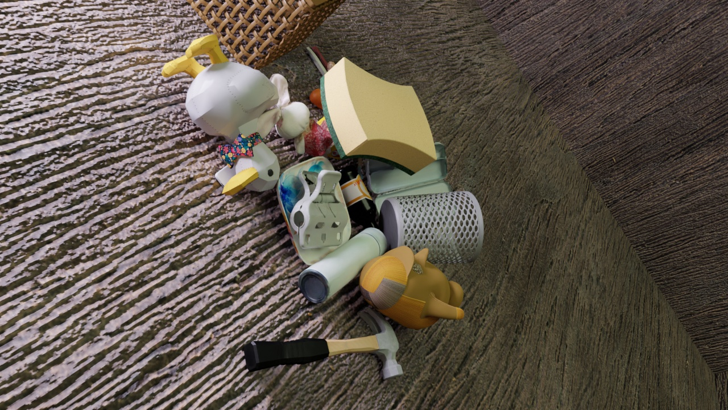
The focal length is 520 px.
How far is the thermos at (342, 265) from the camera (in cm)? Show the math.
Opposite edges: (302, 294), (383, 234)
Real size parallel to the image plane ≈ 19.2 cm
Apparent size = √((383 − 302)² + (294 − 234)²) = 101 px
Distance from the camera = focal length × real size / apparent size = 520 × 19.2 / 101 = 98.9 cm
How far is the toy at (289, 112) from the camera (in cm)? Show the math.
Opposite edges: (269, 79), (333, 150)
Real size parallel to the image plane ≈ 19.5 cm
Apparent size = √((333 − 269)² + (150 − 79)²) = 96 px
Distance from the camera = focal length × real size / apparent size = 520 × 19.5 / 96 = 105.6 cm
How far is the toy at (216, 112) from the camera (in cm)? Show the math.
Opposite edges: (197, 39), (274, 187)
Real size parallel to the image plane ≈ 28.9 cm
Apparent size = √((274 − 197)² + (187 − 39)²) = 167 px
Distance from the camera = focal length × real size / apparent size = 520 × 28.9 / 167 = 90.0 cm
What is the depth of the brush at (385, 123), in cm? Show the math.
Opposite edges: (345, 57), (345, 157)
Real size parallel to the image plane ≈ 21.1 cm
Apparent size = 157 − 57 = 100 px
Distance from the camera = focal length × real size / apparent size = 520 × 21.1 / 100 = 109.7 cm
